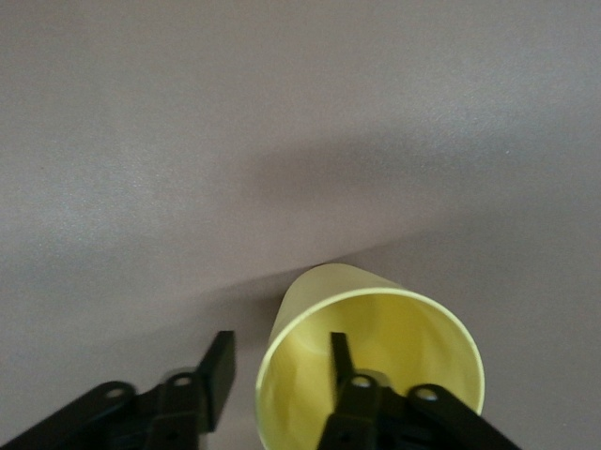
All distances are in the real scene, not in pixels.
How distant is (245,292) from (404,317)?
0.08 meters

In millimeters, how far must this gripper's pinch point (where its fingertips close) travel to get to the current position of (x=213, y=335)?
51

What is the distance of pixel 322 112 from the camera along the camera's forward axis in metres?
0.19

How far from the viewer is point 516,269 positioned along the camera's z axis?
0.21 m

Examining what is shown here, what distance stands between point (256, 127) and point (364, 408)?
138 millimetres

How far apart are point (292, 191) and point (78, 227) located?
0.365ft

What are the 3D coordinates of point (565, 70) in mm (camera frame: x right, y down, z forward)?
(141, -85, 194)

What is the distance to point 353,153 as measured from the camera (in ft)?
0.63

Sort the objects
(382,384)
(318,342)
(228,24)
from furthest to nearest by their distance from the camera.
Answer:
(318,342), (228,24), (382,384)

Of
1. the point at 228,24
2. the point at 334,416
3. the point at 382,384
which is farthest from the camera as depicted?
the point at 228,24

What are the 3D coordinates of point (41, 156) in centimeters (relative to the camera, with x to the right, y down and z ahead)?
(-13.0, -3.6, 17.9)

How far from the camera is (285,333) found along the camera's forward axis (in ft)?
0.37

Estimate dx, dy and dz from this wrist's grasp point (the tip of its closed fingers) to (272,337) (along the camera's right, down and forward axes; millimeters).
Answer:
(0, -24, -36)

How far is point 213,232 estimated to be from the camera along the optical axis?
0.19 m

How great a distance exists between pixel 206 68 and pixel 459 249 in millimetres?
165

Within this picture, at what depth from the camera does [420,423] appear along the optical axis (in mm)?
103

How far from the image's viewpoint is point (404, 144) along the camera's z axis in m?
0.19

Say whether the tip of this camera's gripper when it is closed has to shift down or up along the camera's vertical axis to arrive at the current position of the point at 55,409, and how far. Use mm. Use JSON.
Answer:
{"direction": "down", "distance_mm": 36}

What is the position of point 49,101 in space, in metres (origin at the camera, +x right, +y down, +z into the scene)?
(-0.124, -0.062, 0.176)

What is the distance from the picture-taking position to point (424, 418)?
101 mm

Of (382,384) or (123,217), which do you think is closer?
(382,384)

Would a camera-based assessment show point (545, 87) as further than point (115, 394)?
Yes

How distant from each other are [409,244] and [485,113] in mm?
81

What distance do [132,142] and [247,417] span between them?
16.2 centimetres

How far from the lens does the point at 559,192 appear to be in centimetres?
20.2

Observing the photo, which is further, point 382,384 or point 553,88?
point 553,88

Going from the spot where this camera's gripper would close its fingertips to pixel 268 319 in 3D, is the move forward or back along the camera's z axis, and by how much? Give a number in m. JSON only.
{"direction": "forward", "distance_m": 0.034}
